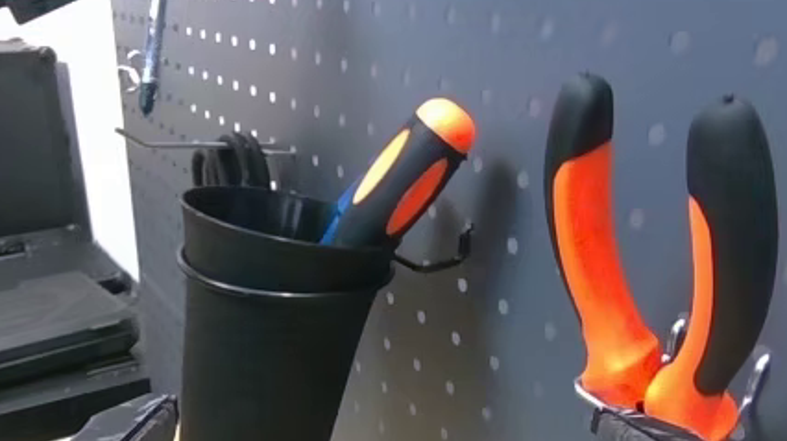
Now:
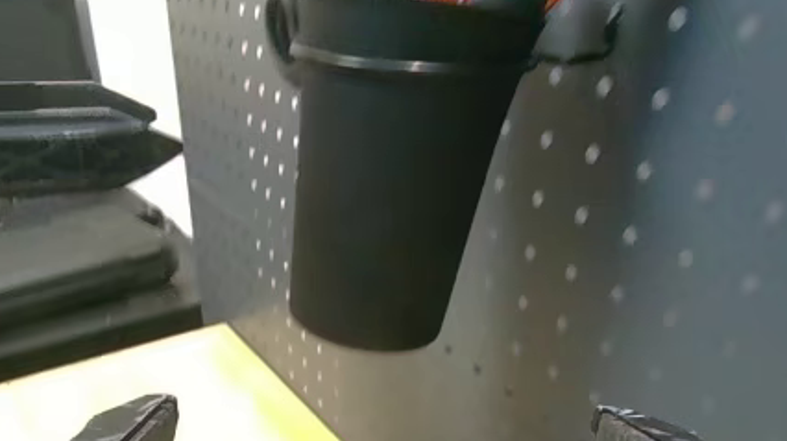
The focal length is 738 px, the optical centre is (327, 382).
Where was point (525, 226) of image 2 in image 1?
[407, 386]
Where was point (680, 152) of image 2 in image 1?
[520, 354]
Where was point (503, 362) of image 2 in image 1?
out of view
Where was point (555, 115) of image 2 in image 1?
[426, 300]
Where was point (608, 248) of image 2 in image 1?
[473, 418]
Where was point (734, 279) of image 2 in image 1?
out of view
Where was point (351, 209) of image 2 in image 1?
[227, 397]
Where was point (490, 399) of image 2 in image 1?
out of view
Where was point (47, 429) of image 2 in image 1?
out of view
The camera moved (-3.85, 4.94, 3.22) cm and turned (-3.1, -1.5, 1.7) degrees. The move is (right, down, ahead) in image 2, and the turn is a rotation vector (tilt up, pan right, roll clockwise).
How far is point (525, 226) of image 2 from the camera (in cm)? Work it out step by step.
In image 1: (407, 386)
Lens distortion: small
Without the rotation = (407, 386) rotated by (3.1, 1.5, -1.7) degrees = (426, 343)
Shift in y = 343 − 226 = 117 px
Pixels from centre = 343 − 382 = -39 px
Depth = (focal length × move down − pixels from centre × move ahead) / shift = (738 × 4.94 − (-39) × 3.22) / 117 = (3645.72 − (-125.58)) / 117 = 3771.3 / 117 = 32.2 cm
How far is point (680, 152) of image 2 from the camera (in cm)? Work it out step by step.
In image 1: (520, 354)
Lens distortion: small
Without the rotation = (520, 354) rotated by (3.1, 1.5, -1.7) degrees = (540, 307)
Shift in y = 307 − 152 = 155 px
Pixels from centre = 307 − 382 = -75 px
Depth = (focal length × move down − pixels from centre × move ahead) / shift = (738 × 4.94 − (-75) × 3.22) / 155 = (3645.72 − (-241.5)) / 155 = 3887.22 / 155 = 25.1 cm
